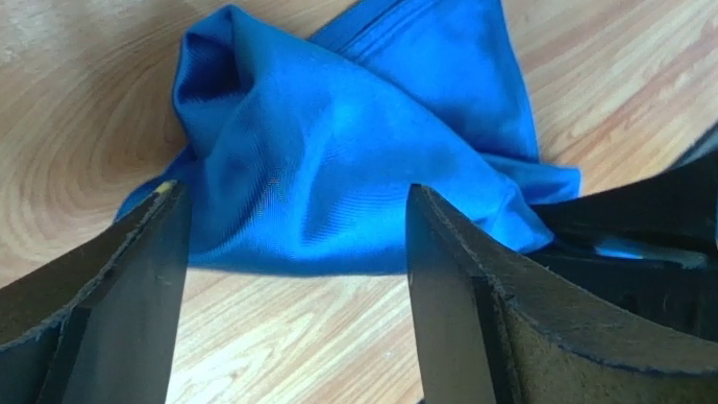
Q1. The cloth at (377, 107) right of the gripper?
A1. Yes.

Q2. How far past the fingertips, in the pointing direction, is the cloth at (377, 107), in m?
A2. Approx. 0.050 metres.

